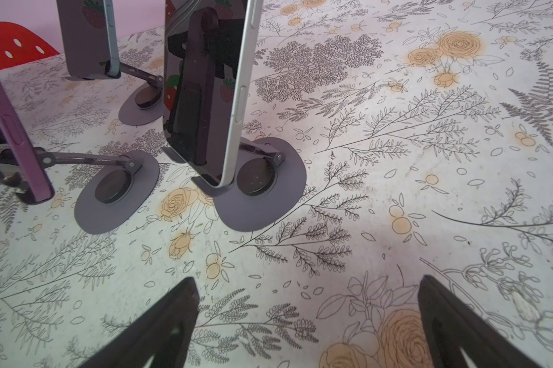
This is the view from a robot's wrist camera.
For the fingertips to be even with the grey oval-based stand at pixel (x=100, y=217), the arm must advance 4 inches.
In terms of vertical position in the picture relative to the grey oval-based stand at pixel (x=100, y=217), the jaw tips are further down.
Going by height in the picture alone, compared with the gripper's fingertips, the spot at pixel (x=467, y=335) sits lower.
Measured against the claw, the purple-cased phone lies left.
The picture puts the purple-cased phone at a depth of 6 inches.
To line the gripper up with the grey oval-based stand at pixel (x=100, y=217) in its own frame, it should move 8 inches to the left and 2 inches down.
